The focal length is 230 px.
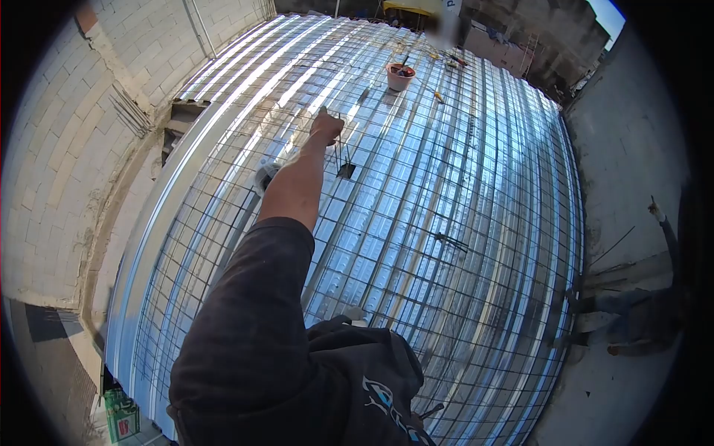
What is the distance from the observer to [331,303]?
1.319 meters

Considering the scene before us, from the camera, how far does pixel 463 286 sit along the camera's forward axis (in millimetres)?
1296

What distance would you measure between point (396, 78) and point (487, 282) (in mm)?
1793

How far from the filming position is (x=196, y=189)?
1.547 m

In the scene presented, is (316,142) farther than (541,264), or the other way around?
(541,264)

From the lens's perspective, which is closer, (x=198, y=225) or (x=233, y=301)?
(x=233, y=301)

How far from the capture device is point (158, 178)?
5.188ft

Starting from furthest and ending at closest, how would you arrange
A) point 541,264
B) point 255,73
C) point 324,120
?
point 255,73
point 541,264
point 324,120

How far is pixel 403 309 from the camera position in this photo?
1.289 m

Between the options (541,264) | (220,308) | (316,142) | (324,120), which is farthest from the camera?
(541,264)

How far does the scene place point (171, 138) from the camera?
6.674 ft

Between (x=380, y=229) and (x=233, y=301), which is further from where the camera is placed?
(x=380, y=229)

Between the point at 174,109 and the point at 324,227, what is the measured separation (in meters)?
2.508

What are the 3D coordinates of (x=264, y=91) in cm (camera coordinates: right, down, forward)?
(-81.9, -140.0, 182.6)

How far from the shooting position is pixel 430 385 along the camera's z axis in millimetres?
1149

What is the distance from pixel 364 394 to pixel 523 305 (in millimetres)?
1705

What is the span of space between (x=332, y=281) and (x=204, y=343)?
1.275 m

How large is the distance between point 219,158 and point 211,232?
631 mm

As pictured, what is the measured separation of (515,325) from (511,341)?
0.123 meters

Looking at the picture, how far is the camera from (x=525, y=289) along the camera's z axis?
128.7 centimetres

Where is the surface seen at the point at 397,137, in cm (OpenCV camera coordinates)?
(38.9, -75.1, 164.3)

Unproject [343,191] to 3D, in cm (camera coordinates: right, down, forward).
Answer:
(-2.7, -28.4, 152.4)

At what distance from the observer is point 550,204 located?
4.744 feet
